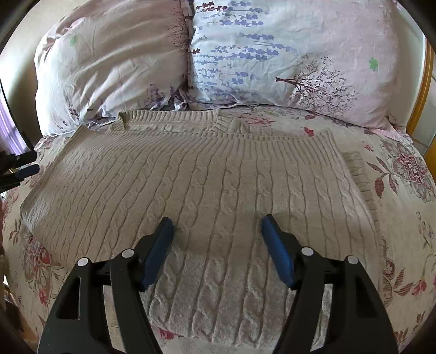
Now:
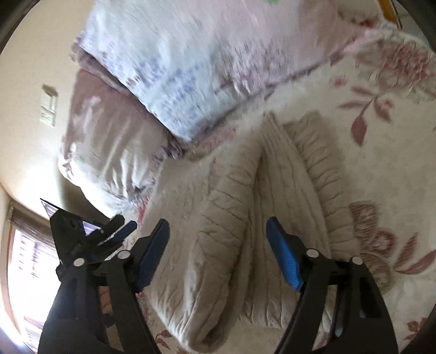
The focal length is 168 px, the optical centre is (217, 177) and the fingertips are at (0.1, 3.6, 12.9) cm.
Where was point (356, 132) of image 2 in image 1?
[377, 187]
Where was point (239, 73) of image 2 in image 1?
[308, 84]
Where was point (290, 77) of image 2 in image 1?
[332, 117]
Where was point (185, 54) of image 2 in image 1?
[290, 33]
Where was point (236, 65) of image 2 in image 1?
[312, 77]
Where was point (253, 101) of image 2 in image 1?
[292, 112]
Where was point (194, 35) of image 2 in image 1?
[312, 29]
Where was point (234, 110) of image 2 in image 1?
[269, 106]
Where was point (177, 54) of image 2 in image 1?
[284, 26]
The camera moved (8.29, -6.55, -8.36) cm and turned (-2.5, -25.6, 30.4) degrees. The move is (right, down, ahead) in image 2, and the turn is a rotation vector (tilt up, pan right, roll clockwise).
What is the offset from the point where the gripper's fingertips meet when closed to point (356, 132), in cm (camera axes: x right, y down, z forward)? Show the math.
In image 1: (377, 187)
Lens distortion: too large to triangulate
Depth by eye ≈ 12.3 cm
Right of the camera ≈ 14.2 cm
Down from the camera ≈ -4.6 cm
Offset = (right, down, depth) - fingertips = (14.2, -4.6, 12.3) - (0.1, 3.6, 12.9) = (14.1, -8.2, -0.6) cm
Between the fingers? no
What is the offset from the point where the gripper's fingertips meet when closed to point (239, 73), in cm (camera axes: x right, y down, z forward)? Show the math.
In image 1: (308, 84)
Lens distortion: too large to triangulate
Depth by eye ≈ 21.4 cm
Right of the camera ≈ 3.3 cm
Down from the camera ≈ -15.3 cm
Offset = (right, down, depth) - fingertips = (3.3, -15.3, 21.4) - (0.1, 3.6, 12.9) = (3.2, -18.9, 8.5) cm
Between the fingers? no
